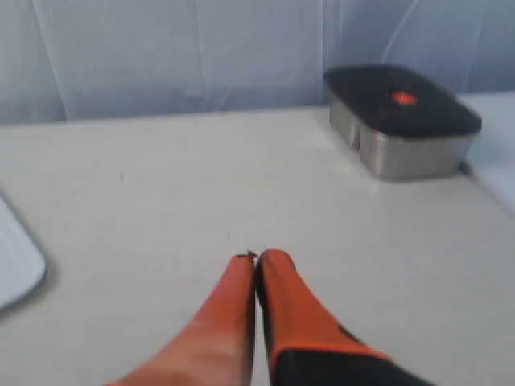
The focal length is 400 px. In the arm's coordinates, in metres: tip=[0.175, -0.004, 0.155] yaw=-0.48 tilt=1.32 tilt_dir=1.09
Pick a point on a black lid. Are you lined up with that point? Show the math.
Black lid: at (398, 121)
Going straight down, the gripper lands: below the image
Offset right in the image ≈ 0.180 m
Offset up in the image ≈ 0.362 m
Image right, in the arm's axes = (cos(yaw), sin(yaw)) = (cos(-0.48), sin(-0.48)) = (0.887, -0.462)
Image up, in the arm's axes = (-sin(yaw), cos(yaw)) = (0.462, 0.887)
Move = offset right · image right + offset up · image up = 0.180 · (0.887, -0.462) + 0.362 · (0.462, 0.887) = (0.327, 0.238) m
Goal = tip + move = (0.175, -0.004) + (0.327, 0.238) = (0.502, 0.234) m
Length of the move = √(0.327² + 0.238²) = 0.404 m
Lined up (within 0.02 m)? 0.404 ≥ 0.02, so no
